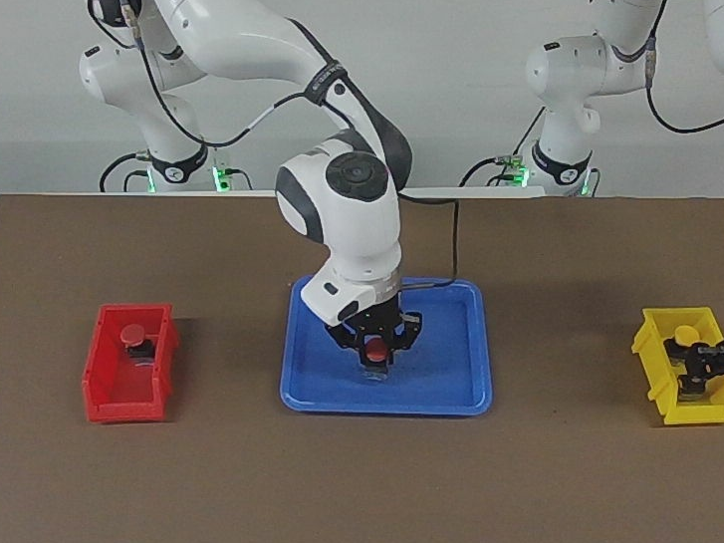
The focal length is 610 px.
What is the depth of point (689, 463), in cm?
92.4
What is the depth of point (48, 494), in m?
0.88
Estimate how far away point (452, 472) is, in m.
0.92
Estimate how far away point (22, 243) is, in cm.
115.5
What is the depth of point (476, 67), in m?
1.70
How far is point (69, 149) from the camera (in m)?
1.87
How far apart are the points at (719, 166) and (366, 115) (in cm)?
176.0
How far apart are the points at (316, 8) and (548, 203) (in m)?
0.81
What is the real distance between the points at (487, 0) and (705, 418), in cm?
116.0
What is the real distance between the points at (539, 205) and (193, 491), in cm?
84.5
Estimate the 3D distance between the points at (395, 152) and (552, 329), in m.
0.48
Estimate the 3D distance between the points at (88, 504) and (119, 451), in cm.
8.4
